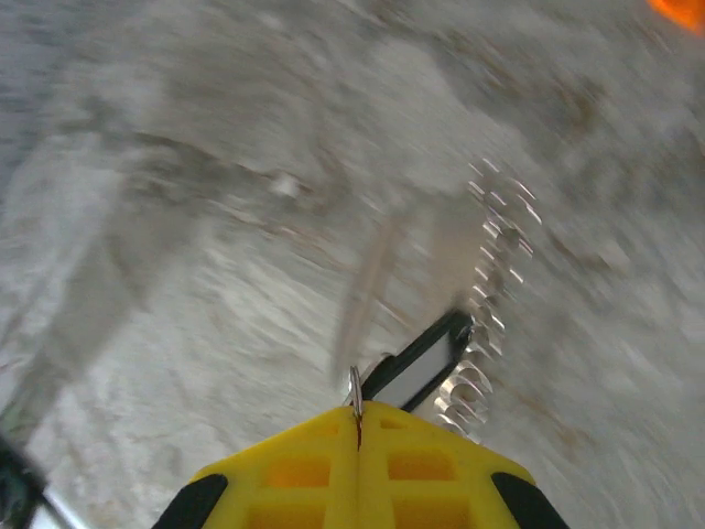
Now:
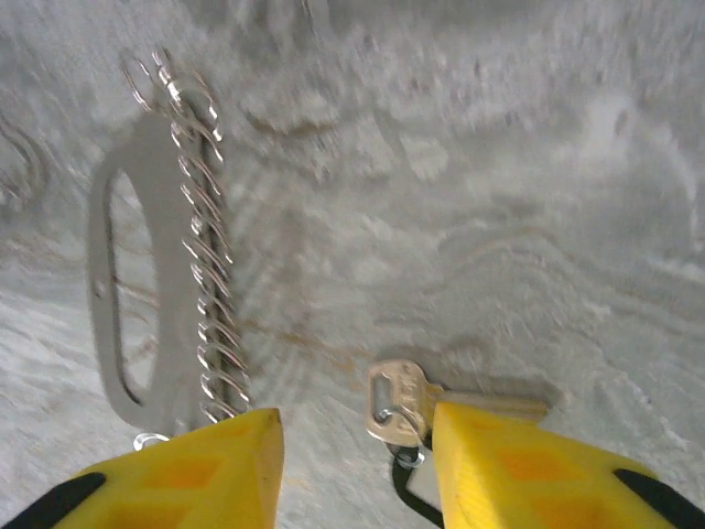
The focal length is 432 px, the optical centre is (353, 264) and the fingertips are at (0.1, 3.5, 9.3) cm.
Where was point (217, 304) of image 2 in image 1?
[481, 352]
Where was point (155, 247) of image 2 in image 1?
[428, 287]
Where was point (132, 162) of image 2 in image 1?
[432, 222]
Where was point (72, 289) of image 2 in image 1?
[329, 283]
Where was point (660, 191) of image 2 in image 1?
out of view
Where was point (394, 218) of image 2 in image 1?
[652, 356]
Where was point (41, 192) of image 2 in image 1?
[331, 203]
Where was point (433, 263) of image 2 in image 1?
[674, 399]
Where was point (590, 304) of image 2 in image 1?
out of view
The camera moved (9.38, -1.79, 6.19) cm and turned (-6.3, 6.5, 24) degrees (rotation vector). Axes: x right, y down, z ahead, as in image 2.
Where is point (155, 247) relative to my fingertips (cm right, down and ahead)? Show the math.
In image 1: (428, 287)
Lens distortion: small
Corrected for the turn = (428, 287) rotated by (6.3, -6.5, -24) degrees = (373, 219)
Shift in x = 373 − 155 = 218 px
Pixels from centre = 373 − 353 = 20 px
Depth = (focal length × move right − pixels from centre × move ahead) ÷ shift = (432 × 9.38 − 20 × 6.19) ÷ 218 = (4052.16 − 123.8) ÷ 218 = 3928.36 ÷ 218 = 18.0 cm
Right of the camera = (x − centre x) × depth ÷ focal length = (155 − 353) × 18.0 ÷ 432 = -8.2 cm
Down from the camera = (y − centre y) × depth ÷ focal length = (247 − 264) × 18.0 ÷ 432 = -0.7 cm
From the fingertips = (right, down, depth) − fingertips = (-8.2, -0.7, 18.0) − (0.1, 3.5, 9.3) = (-8.3, -4.2, 8.7) cm
Between the fingers? no
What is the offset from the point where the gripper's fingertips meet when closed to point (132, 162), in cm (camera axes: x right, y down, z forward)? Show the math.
In image 1: (432, 222)
Lens distortion: small
Corrected for the turn = (432, 222) rotated by (6.3, -6.5, -24) degrees = (351, 157)
Shift in x = 351 − 132 = 219 px
Pixels from centre = 351 − 353 = -2 px
Depth = (focal length × move right − pixels from centre × move ahead) ÷ shift = (432 × 9.38 − (-2) × 6.19) ÷ 219 = (4052.16 − (-12.38)) ÷ 219 = 4064.54 ÷ 219 = 18.6 cm
Right of the camera = (x − centre x) × depth ÷ focal length = (132 − 353) × 18.6 ÷ 432 = -9.5 cm
Down from the camera = (y − centre y) × depth ÷ focal length = (162 − 264) × 18.6 ÷ 432 = -4.4 cm
From the fingertips = (right, down, depth) − fingertips = (-9.5, -4.4, 18.6) − (0.1, 3.5, 9.3) = (-9.6, -7.9, 9.3) cm
Between the fingers? no
